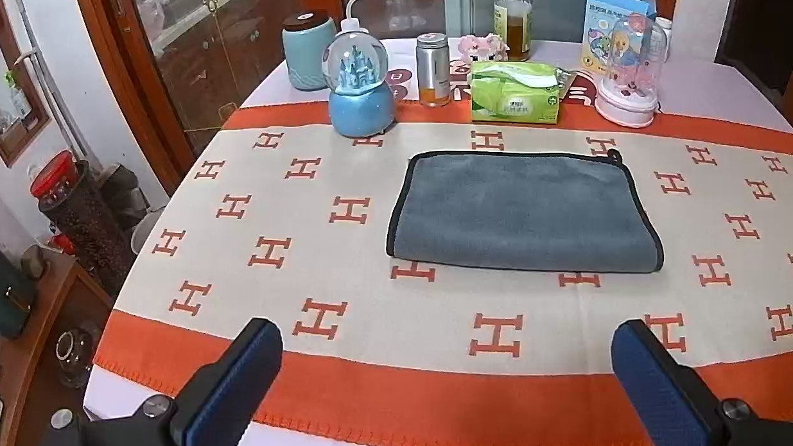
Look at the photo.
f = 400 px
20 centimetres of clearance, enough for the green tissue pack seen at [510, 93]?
yes
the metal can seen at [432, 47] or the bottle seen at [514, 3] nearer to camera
the metal can
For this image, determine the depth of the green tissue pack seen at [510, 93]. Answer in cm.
roughly 55.8 centimetres
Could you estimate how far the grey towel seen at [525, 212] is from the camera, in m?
roughly 0.450 metres
